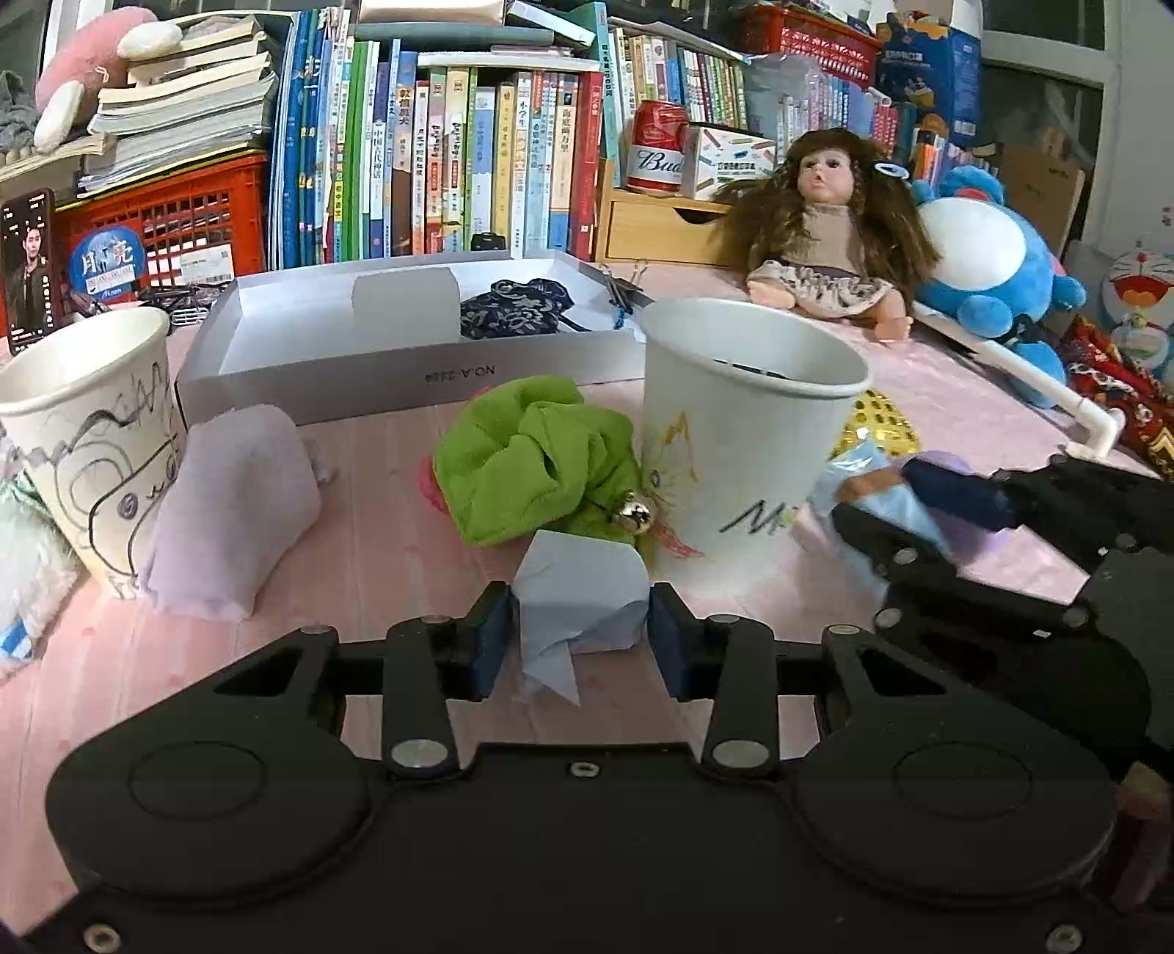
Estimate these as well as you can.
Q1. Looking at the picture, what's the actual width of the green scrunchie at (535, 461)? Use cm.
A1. 7.2 centimetres

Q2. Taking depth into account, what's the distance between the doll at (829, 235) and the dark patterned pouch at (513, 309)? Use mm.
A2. 388 millimetres

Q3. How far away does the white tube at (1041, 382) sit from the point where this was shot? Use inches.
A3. 15.5 inches

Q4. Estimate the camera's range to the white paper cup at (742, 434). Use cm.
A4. 14.9 centimetres

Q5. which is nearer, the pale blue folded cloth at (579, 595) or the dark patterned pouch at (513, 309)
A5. the pale blue folded cloth

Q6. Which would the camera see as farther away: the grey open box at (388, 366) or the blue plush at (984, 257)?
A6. the blue plush

